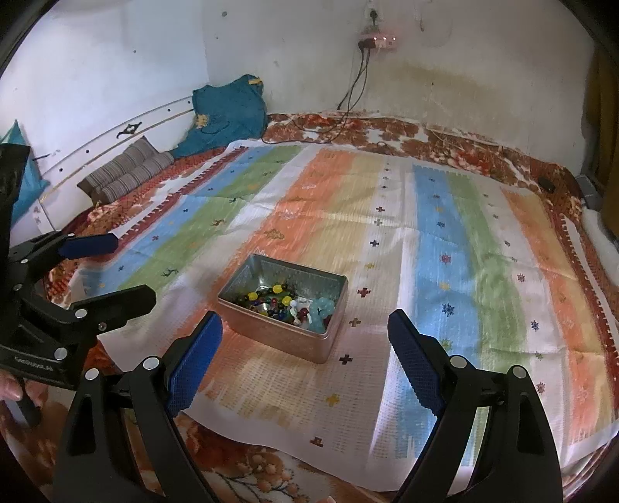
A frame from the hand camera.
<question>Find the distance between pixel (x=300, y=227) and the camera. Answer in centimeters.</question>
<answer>~47.0 cm</answer>
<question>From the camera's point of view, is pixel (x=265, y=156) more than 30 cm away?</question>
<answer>yes</answer>
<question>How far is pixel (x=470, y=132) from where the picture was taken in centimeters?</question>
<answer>~78.4 cm</answer>
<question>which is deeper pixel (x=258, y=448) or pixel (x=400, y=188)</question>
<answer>pixel (x=400, y=188)</answer>
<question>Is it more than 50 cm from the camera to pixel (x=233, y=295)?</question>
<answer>no</answer>
